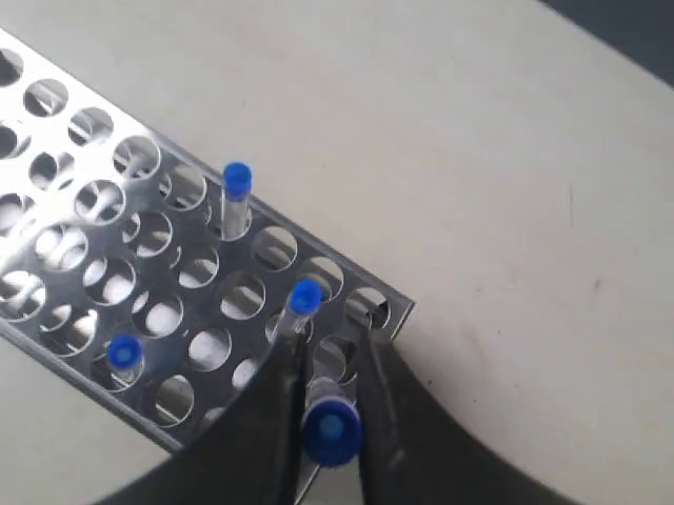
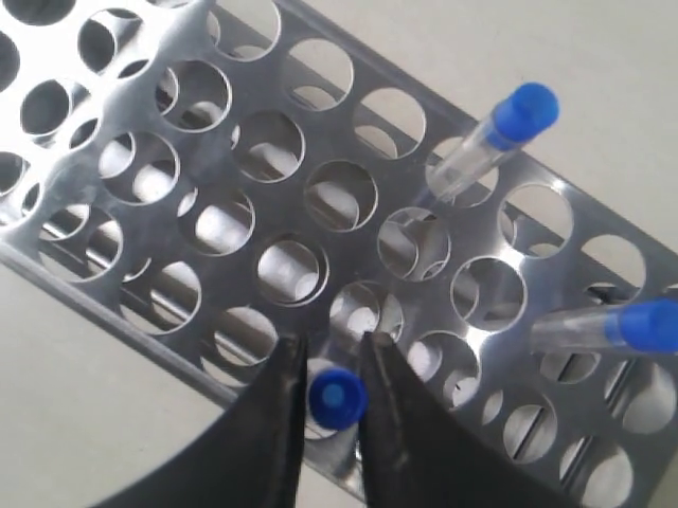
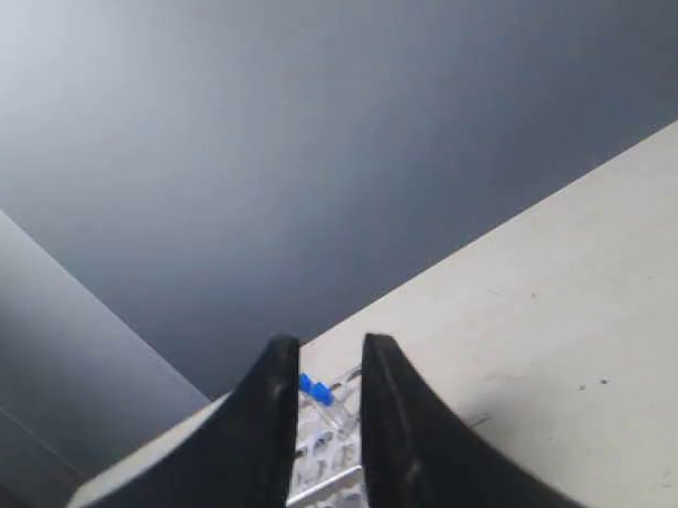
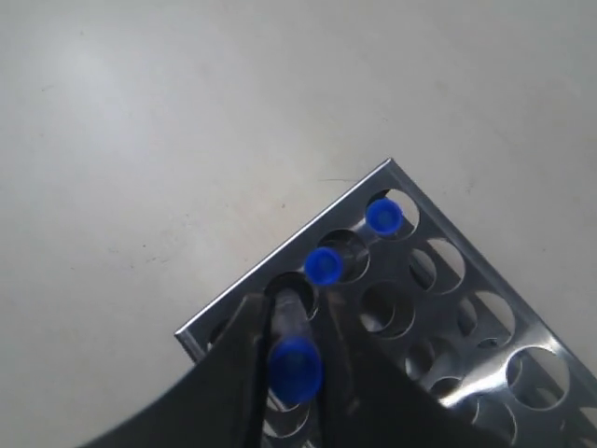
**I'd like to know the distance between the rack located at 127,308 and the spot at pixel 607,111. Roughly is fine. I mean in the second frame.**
A straight line from the rack located at 127,308 to the spot at pixel 607,111 would be 0.23 meters long.

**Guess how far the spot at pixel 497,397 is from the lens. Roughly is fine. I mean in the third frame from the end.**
The camera depth at the spot at pixel 497,397 is 0.15 meters.

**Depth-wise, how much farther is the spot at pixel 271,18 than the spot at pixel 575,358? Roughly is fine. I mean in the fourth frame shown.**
Depth-wise, the spot at pixel 271,18 exceeds the spot at pixel 575,358 by 0.13 meters.

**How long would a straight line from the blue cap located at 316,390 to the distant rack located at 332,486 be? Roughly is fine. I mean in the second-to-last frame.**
The segment joining the blue cap located at 316,390 and the distant rack located at 332,486 has a length of 0.08 meters.

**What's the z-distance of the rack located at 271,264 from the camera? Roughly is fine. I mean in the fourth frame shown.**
Measured from the camera, the rack located at 271,264 is 0.17 meters away.

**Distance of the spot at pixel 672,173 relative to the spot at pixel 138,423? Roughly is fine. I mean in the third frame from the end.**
From the spot at pixel 138,423 to the spot at pixel 672,173 it is 0.27 meters.

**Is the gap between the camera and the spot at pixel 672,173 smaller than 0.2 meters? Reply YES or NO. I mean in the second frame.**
NO

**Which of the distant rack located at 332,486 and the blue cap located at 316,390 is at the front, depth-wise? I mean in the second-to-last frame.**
Looking at the distant rack located at 332,486 and the blue cap located at 316,390, what sits nearer the lens is the distant rack.

